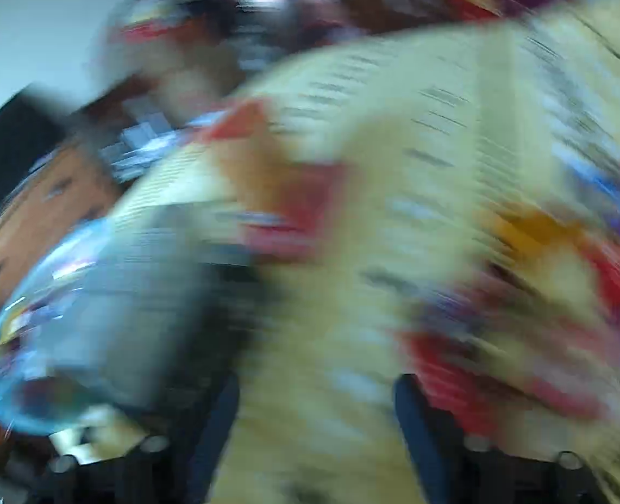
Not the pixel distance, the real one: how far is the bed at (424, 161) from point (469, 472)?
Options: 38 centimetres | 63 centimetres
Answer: 38 centimetres
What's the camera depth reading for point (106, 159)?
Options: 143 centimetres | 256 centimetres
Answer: 143 centimetres
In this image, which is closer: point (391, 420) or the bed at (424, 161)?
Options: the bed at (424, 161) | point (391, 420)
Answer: point (391, 420)
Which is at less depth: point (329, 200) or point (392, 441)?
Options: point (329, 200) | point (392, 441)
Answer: point (392, 441)
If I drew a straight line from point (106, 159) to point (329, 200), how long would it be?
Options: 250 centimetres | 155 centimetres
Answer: 155 centimetres
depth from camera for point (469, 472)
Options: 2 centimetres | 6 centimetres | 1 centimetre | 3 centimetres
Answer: 6 centimetres
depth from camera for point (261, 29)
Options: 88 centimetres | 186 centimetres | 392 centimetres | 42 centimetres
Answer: 186 centimetres
